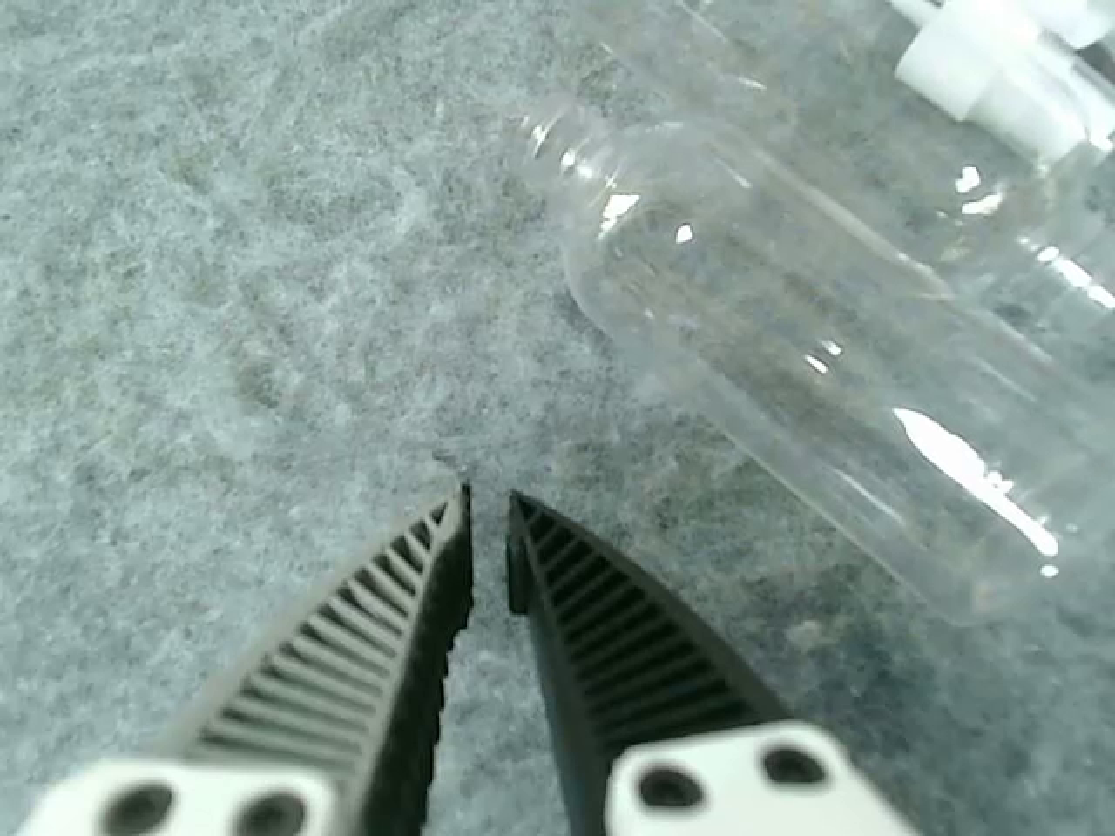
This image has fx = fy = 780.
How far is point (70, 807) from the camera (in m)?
0.071
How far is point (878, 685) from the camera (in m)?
0.133
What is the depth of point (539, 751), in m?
0.137
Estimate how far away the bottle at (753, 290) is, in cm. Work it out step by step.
Physical span: about 13.2 cm
Opposite edges: (534, 113), (1088, 561)
Span in the image = sqrt((1088 - 534)^2 + (561 - 113)^2) = 712 px
Depth = focal length * physical span / span in the image = 780 * 13.2 / 712 = 14.5 cm
